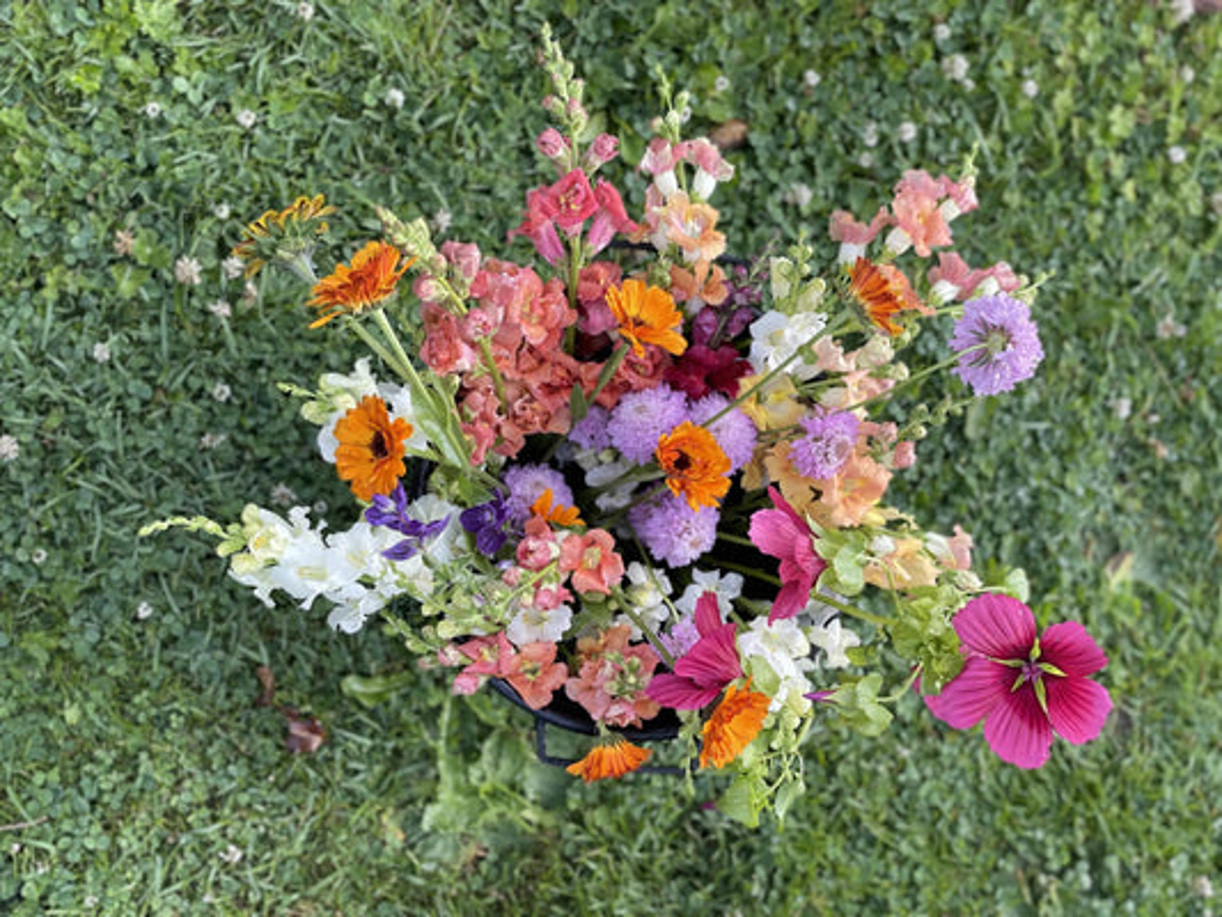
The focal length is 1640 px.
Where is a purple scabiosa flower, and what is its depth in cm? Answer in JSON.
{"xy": [996, 345], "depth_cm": 85.9}
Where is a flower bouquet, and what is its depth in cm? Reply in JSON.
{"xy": [670, 468], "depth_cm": 81.6}
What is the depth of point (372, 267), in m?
0.79
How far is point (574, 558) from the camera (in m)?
0.86
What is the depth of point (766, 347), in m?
0.89
